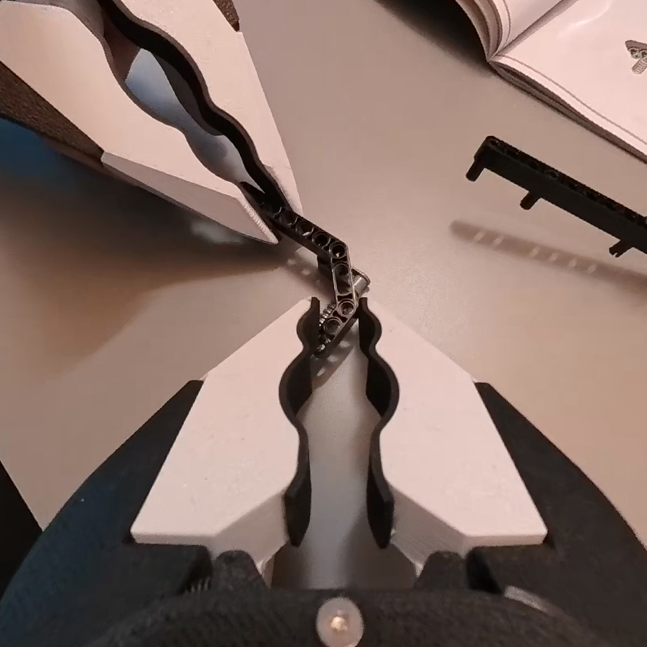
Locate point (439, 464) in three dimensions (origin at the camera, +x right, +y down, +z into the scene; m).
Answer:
(0.022, 0.026, 0.073)

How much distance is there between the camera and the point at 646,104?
0.626 feet

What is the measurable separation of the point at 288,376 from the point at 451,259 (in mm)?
106

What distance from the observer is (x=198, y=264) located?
180 millimetres

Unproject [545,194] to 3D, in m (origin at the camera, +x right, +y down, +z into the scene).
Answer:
(0.083, -0.047, 0.150)

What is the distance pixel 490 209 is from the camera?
17.9 cm

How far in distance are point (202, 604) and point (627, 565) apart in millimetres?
60

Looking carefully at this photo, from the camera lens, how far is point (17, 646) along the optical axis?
0.167 feet

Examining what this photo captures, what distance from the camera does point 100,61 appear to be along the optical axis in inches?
5.15

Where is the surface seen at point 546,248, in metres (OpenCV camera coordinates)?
(0.095, -0.031, 0.170)

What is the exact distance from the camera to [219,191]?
0.488ft

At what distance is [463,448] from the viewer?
76mm

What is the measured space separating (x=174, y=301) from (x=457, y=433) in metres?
0.133

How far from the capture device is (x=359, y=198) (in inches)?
7.35

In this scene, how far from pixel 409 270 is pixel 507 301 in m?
0.041

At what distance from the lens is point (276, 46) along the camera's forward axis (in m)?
0.226
